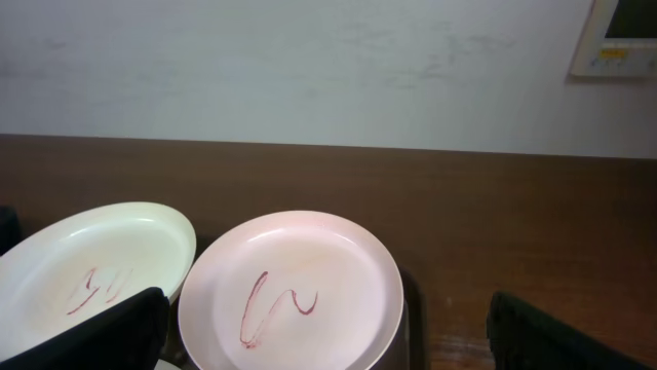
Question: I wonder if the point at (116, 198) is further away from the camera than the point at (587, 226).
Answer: Yep.

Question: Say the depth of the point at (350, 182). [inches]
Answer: 19.2 inches.

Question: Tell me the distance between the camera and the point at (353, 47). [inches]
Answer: 19.6 inches.

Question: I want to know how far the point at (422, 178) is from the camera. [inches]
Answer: 19.4 inches.

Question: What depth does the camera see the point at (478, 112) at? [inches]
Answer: 20.7 inches.

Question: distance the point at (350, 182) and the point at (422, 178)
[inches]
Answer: 4.2 inches.

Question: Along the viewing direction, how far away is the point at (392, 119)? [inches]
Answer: 21.5 inches.

